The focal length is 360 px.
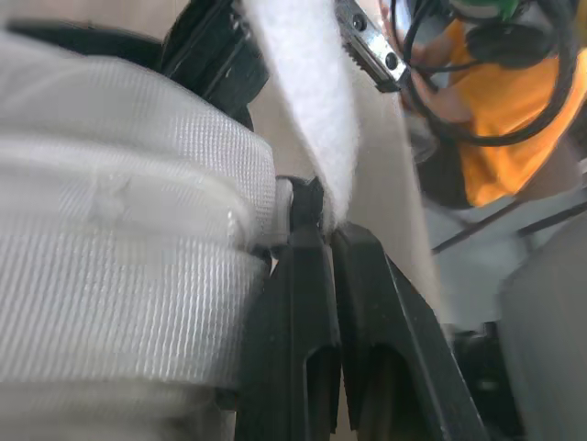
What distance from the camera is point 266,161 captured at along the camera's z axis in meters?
0.102

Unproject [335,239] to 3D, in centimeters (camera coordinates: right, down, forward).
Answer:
(0.9, 0.4, 8.3)

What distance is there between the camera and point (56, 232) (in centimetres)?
6.1

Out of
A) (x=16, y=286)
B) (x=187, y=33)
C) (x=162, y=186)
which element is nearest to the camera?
(x=16, y=286)

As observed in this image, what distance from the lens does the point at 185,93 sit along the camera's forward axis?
9.1 centimetres

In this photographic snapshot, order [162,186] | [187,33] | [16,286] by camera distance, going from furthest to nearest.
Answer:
1. [187,33]
2. [162,186]
3. [16,286]

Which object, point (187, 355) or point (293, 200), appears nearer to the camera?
point (187, 355)

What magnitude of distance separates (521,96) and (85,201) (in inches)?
34.13

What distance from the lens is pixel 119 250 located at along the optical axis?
0.063 metres

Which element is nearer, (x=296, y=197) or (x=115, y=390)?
(x=115, y=390)

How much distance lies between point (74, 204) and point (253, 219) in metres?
0.041

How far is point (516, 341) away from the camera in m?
0.248

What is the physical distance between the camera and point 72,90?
0.080 meters

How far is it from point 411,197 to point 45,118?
246 millimetres

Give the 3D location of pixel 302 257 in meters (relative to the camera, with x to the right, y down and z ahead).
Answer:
(0.001, 0.007, 0.071)

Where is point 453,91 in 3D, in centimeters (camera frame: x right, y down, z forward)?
(35.1, -28.6, 79.8)

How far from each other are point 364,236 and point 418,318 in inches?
0.87

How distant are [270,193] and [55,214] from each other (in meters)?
0.053

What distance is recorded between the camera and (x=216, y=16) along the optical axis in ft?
0.333

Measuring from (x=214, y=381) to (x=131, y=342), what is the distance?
0.052 feet

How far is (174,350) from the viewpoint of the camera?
6.2 cm

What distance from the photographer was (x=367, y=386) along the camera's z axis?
6.1 cm
